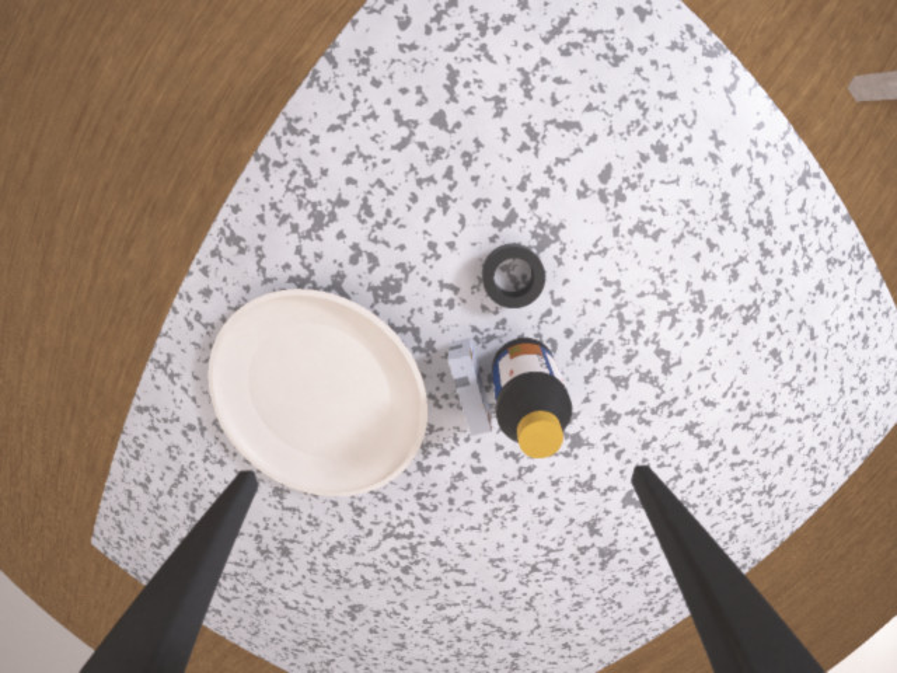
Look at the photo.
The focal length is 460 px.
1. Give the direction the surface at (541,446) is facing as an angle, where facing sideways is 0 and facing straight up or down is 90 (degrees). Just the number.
90
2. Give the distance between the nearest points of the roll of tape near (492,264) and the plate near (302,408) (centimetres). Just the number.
8
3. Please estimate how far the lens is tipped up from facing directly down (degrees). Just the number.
20
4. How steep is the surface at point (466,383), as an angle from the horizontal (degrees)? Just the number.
0
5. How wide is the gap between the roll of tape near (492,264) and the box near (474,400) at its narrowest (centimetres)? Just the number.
4
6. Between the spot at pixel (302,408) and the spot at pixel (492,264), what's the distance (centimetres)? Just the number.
23
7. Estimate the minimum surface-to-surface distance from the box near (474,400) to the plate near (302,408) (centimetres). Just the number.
3
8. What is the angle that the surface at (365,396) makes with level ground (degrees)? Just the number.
0
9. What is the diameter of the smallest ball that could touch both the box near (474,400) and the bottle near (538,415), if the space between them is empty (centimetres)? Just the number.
1
